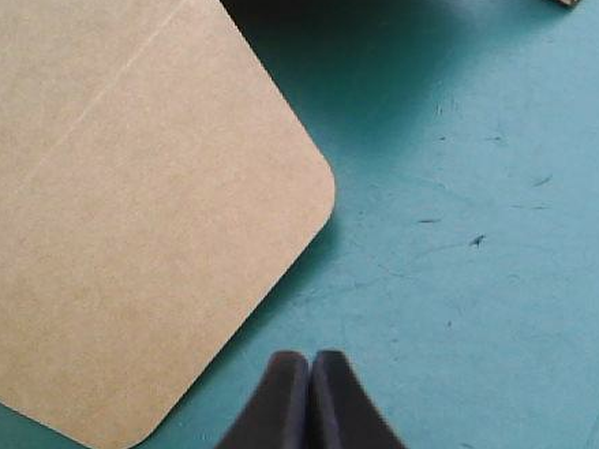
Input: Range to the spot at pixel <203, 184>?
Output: 23.7cm
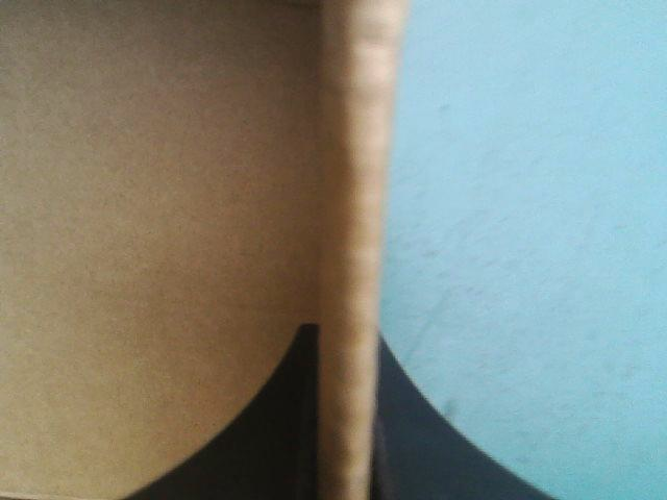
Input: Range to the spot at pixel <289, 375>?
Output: 9.3cm
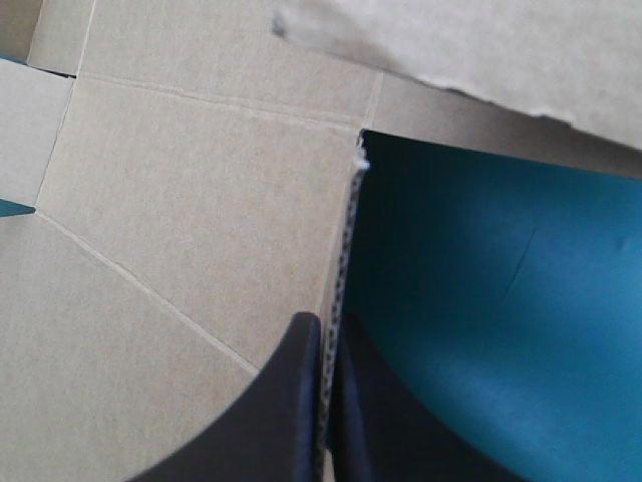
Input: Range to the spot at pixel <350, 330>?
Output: 10.9cm
